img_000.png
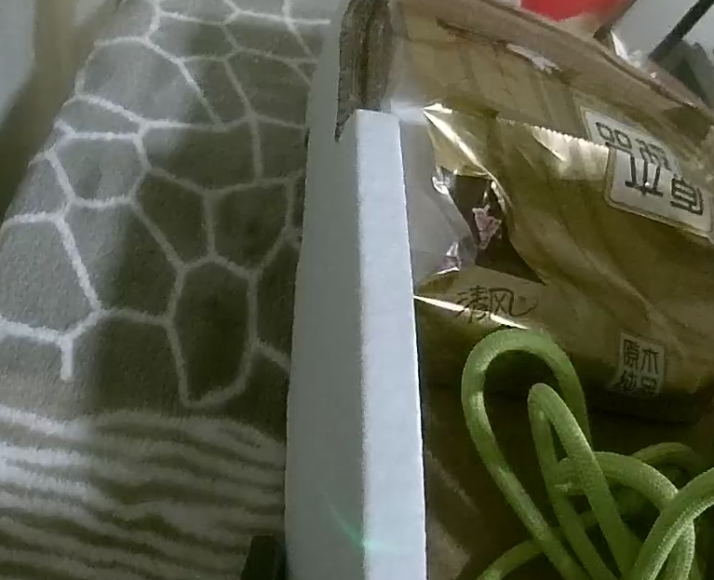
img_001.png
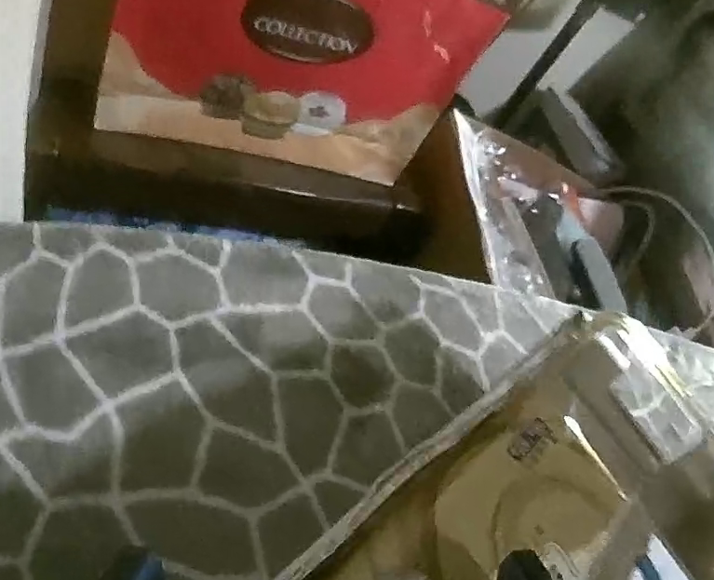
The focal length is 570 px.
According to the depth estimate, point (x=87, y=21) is 47.1 cm from the camera.
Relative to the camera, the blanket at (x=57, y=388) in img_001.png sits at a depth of 15.7 cm.
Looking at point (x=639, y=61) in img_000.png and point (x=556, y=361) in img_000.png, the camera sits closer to point (x=556, y=361) in img_000.png.
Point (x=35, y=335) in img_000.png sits 12.5 cm from the camera.
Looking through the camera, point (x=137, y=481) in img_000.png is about 11.5 cm away.
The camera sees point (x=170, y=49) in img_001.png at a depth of 44.6 cm.
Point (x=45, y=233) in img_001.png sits 18.9 cm from the camera.
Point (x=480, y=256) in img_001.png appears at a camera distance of 55.1 cm.
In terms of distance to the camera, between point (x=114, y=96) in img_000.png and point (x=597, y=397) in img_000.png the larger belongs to point (x=114, y=96) in img_000.png.
